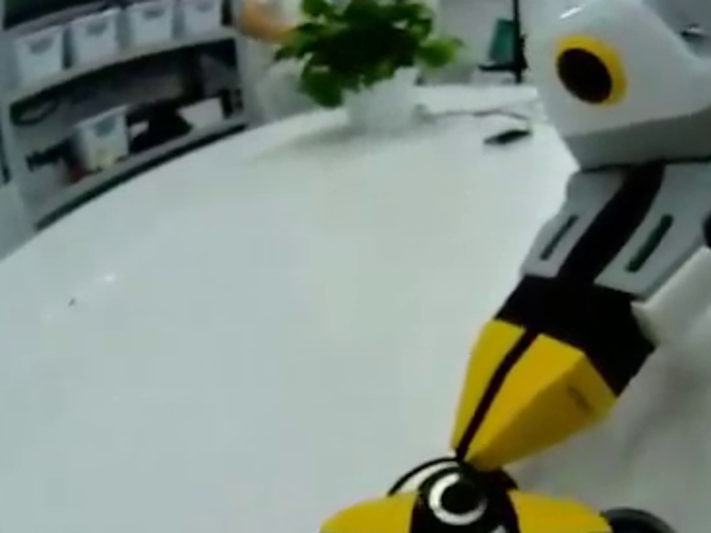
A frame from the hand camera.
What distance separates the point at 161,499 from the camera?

The point at 161,499 appears at a camera distance of 154 millimeters.

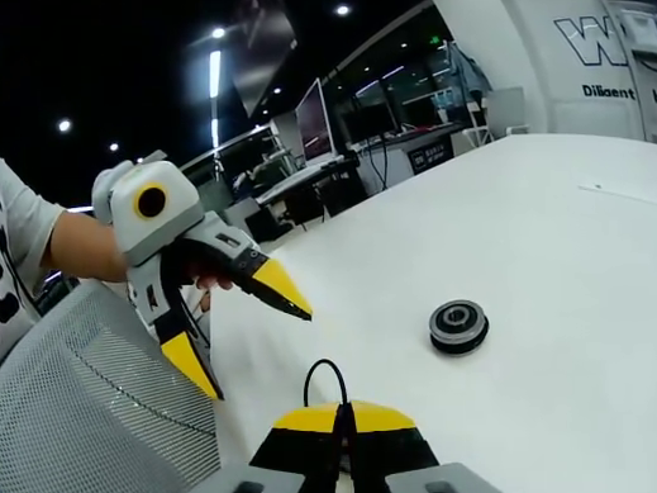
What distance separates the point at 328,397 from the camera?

The point at 328,397 appears at a camera distance of 177 millimeters.

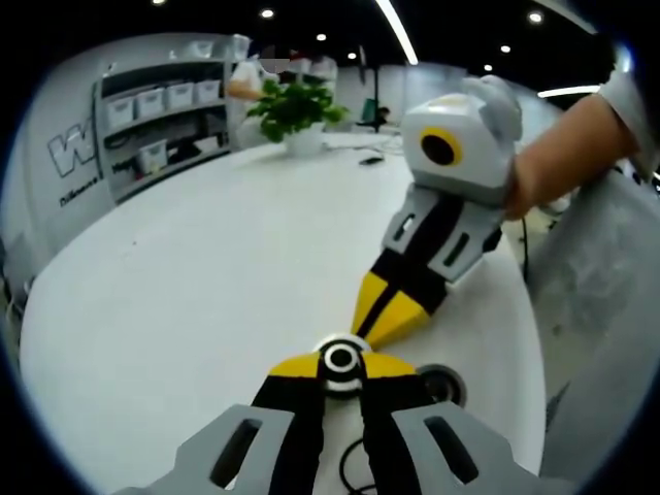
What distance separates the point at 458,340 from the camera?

The point at 458,340 appears at a camera distance of 144 millimeters.

